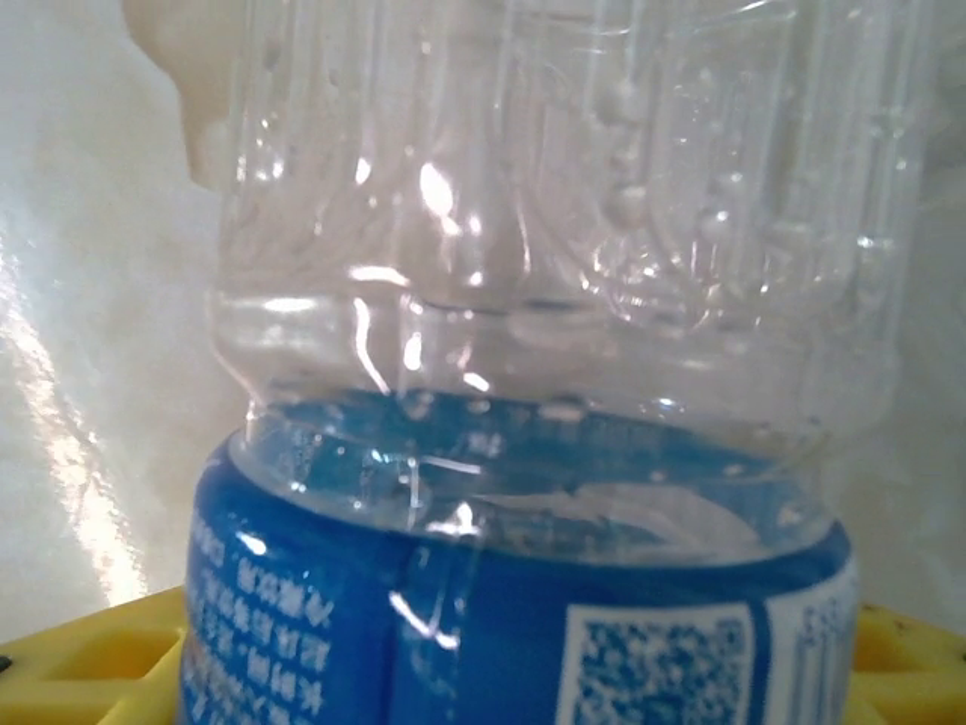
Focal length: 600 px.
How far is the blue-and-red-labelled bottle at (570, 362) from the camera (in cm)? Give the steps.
True size ≈ 13.4 cm
Opposite edges: (224, 362), (894, 362)
Size in the image = 894 - 224 = 670 px
Distance from the camera = focal length * true size / size in the image = 600 * 13.4 / 670 = 12.0 cm
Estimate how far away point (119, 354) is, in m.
0.11
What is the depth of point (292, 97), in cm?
11.1
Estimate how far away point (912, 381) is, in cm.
12.3
